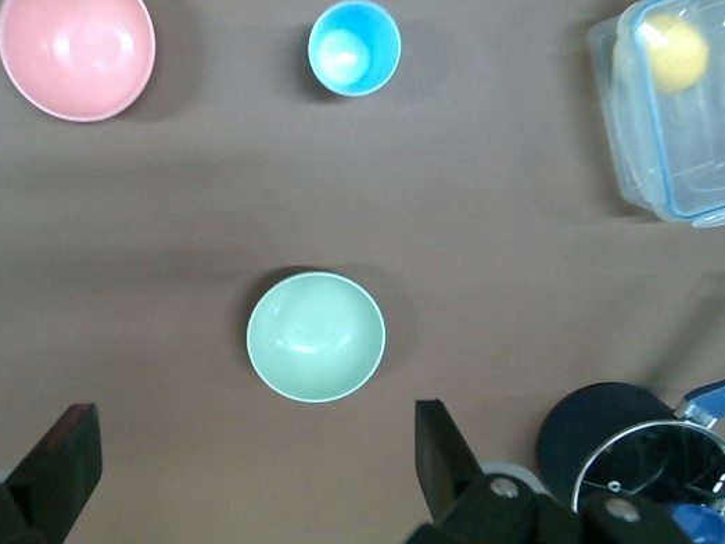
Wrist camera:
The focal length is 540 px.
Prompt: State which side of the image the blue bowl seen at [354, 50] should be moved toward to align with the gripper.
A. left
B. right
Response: A

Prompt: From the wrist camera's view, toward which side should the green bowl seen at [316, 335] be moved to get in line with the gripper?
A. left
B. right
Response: A

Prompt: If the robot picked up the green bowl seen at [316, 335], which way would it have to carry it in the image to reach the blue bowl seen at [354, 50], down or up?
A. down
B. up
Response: B

